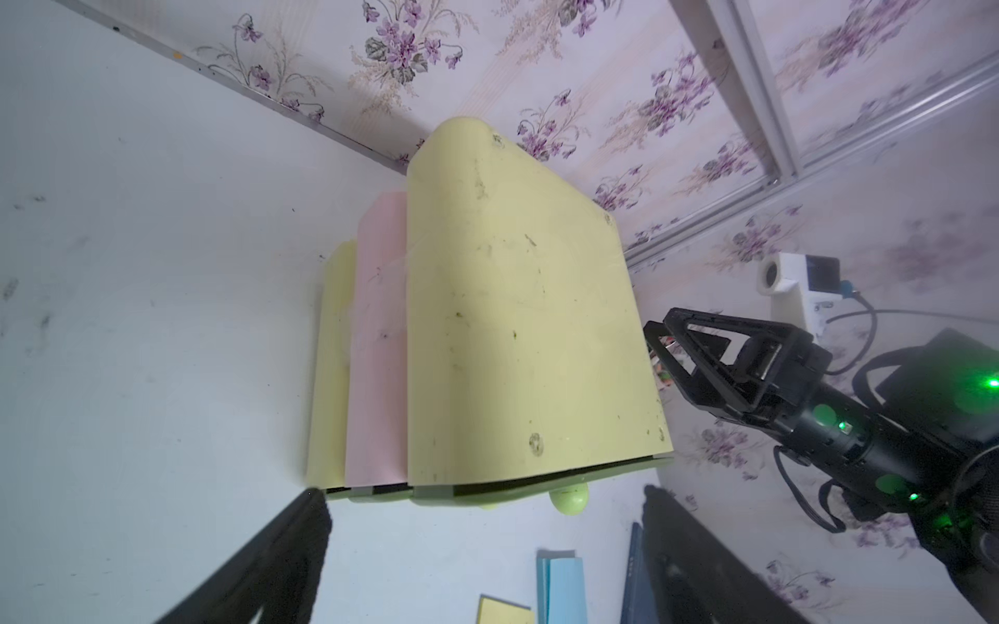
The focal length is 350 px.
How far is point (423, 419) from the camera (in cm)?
16.8
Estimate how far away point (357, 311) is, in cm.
25.0
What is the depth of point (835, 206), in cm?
63.4
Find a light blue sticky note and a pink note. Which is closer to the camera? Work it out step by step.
Light blue sticky note: pixel (567, 590), depth ≈ 42.3 cm
Pink note: pixel (376, 401), depth ≈ 21.0 cm
Depths: 21.0 < 42.3
Closer to the camera: pink note
